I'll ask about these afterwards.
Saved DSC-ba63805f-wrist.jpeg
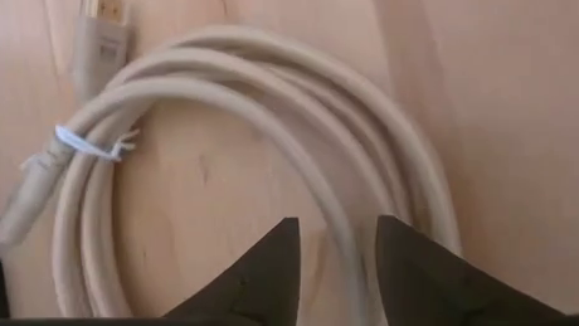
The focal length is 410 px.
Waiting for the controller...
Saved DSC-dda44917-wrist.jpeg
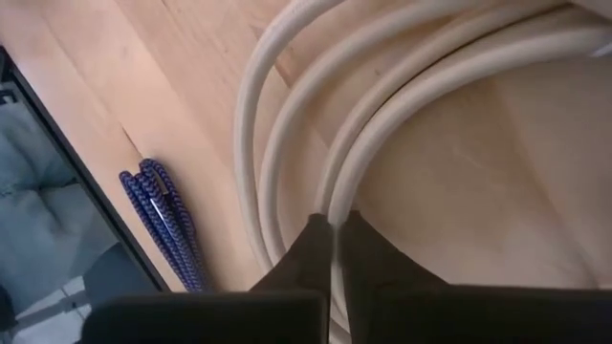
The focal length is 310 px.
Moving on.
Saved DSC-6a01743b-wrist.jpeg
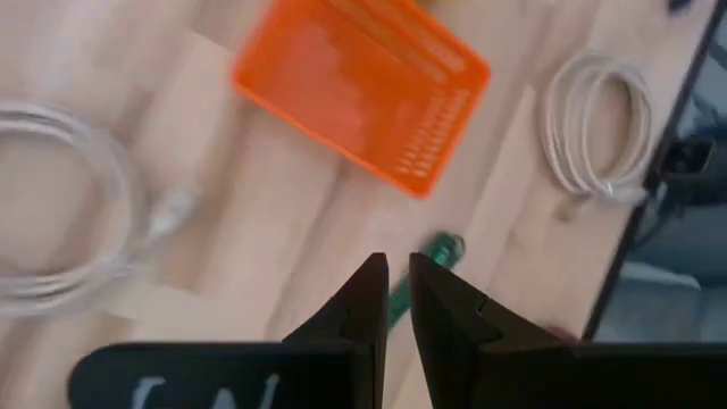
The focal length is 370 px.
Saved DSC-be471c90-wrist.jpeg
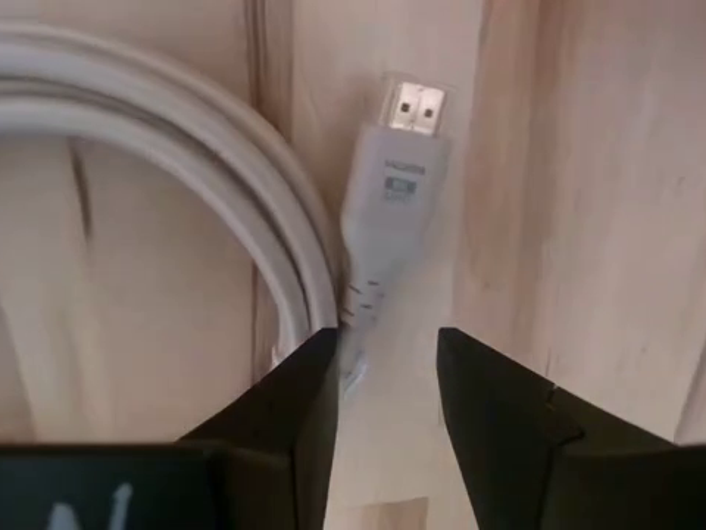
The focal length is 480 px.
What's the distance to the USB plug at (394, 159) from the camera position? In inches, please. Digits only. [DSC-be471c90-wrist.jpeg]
4.1

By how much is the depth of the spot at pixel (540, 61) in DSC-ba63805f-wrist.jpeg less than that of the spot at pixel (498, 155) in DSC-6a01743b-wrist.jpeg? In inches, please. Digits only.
9.5

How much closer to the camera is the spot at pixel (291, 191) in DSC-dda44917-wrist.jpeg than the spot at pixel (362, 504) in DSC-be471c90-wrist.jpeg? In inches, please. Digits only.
1.7

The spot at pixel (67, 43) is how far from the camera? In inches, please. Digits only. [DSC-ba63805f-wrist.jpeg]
7.0

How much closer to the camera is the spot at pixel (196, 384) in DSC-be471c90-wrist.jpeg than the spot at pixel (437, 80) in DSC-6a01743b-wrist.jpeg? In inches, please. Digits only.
6.8

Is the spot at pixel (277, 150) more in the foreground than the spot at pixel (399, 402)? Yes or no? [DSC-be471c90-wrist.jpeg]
Yes

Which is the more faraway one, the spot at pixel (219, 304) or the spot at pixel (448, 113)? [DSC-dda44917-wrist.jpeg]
spot at pixel (448, 113)

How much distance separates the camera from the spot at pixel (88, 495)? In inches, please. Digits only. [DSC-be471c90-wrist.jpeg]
1.4

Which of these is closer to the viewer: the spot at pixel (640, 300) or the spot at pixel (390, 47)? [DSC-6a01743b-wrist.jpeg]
spot at pixel (390, 47)

